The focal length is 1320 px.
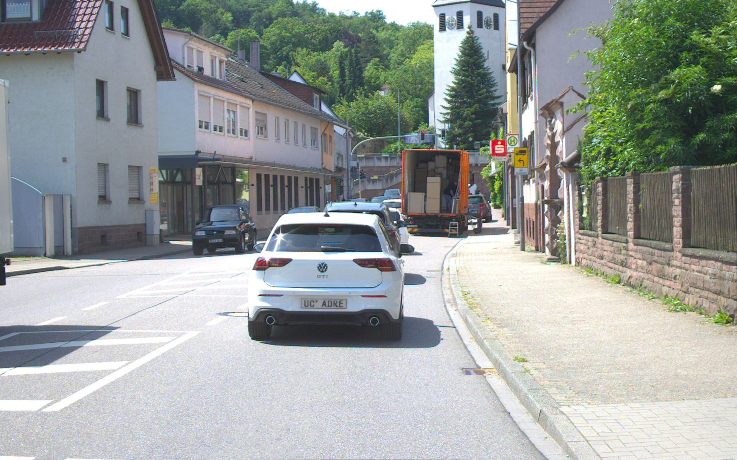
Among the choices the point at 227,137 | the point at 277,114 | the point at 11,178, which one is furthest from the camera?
the point at 277,114

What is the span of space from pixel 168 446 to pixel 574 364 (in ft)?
15.7

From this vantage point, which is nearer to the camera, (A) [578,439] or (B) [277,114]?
(A) [578,439]

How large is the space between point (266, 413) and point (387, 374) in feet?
7.87

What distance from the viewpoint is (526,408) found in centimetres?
1022

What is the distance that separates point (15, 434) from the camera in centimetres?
867

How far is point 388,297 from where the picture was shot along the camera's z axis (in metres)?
14.3

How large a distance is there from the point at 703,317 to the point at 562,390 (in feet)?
19.7

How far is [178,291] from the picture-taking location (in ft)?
76.9

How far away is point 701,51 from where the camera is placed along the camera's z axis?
21.6m

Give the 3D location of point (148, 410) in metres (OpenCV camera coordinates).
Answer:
(-1.62, 1.37, 9.79)

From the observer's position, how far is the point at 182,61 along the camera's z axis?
52.6 metres

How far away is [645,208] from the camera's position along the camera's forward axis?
815 inches

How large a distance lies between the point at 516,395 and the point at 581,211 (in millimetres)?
18961

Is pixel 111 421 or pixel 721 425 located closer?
pixel 721 425

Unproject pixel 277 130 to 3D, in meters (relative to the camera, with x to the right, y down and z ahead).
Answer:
(-4.84, -5.12, 71.61)

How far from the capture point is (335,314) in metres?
14.1

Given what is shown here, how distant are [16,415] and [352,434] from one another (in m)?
2.51

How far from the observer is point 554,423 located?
8919 millimetres

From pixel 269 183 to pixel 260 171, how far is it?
8.56 feet

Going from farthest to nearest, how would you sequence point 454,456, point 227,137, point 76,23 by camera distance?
point 227,137 → point 76,23 → point 454,456

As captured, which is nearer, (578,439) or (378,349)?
(578,439)

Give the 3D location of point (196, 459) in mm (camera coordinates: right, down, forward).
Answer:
(-1017, 1396, 7887)
